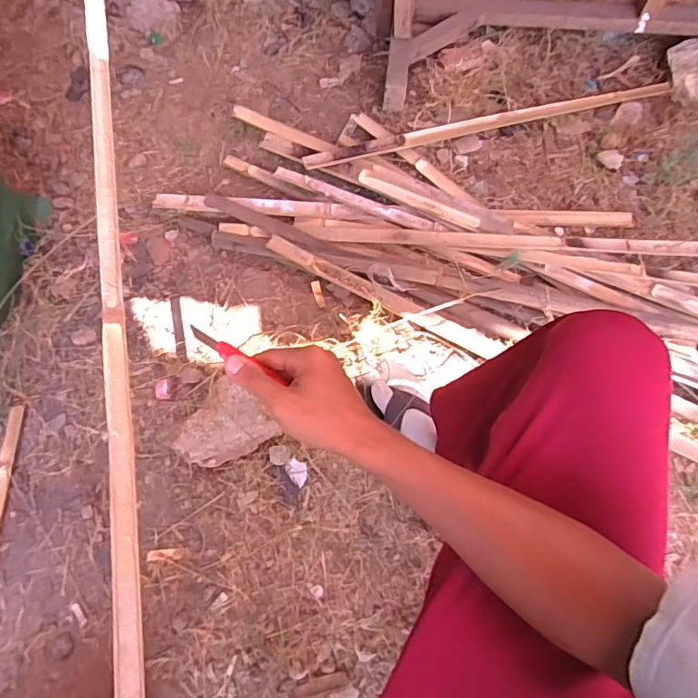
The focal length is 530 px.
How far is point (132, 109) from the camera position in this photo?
1102mm

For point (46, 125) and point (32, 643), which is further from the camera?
point (46, 125)

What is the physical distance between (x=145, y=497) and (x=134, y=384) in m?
0.182

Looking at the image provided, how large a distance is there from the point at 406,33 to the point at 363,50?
149 millimetres

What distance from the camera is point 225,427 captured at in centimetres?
82.1

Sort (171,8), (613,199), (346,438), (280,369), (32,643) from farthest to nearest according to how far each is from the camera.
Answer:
1. (171,8)
2. (613,199)
3. (32,643)
4. (280,369)
5. (346,438)

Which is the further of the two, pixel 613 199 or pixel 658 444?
pixel 613 199

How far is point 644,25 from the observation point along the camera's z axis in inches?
44.69

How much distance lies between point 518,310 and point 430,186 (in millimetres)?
295

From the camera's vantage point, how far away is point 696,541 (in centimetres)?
84.8

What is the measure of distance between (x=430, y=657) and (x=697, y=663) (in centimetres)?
20.1

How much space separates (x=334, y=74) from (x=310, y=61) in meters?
0.067

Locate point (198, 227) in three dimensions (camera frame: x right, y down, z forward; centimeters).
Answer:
(-28.8, -23.4, 98.3)

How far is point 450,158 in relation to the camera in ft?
3.450

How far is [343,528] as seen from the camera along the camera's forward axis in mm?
830

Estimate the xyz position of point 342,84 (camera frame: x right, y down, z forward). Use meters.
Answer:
(-0.014, -0.584, 1.110)

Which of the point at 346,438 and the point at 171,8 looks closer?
the point at 346,438

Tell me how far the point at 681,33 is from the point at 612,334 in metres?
1.160

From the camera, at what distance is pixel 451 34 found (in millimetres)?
1142

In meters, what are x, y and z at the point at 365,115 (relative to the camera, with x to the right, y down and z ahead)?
(0.033, -0.486, 1.052)

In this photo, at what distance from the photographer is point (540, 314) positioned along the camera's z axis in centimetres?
89.5

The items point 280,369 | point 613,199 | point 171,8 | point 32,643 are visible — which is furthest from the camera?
point 171,8

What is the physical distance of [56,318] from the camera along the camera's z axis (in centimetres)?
89.4
